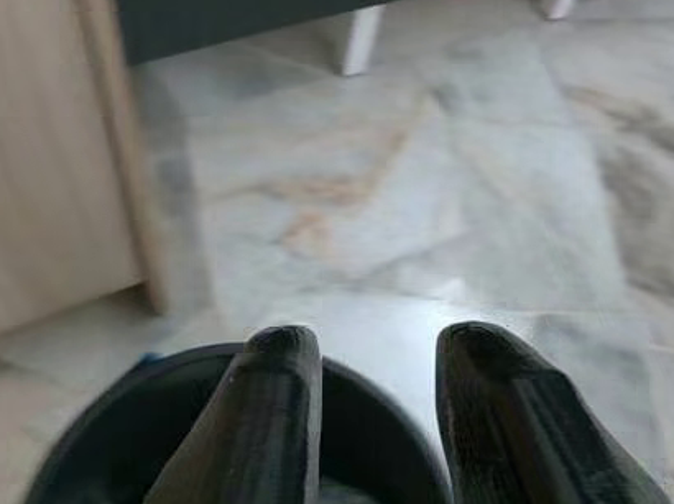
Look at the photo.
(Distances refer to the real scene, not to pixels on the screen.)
The segment joining the point at [623, 178] and the point at [12, 100] has a length of 857 mm.
The point at [69, 28] has a depth from the camera of 407 mm.
Of the point at [650, 248] and the point at [115, 347], nearest the camera position is the point at [115, 347].
A straight line from the point at [69, 28] to the point at [115, 347] would be 466 mm long.
Of the point at [12, 100] and the point at [196, 309], the more distant from the viewpoint is the point at [196, 309].
Measured from the camera, the point at [623, 178] sits behind the point at [60, 82] by 576 mm.
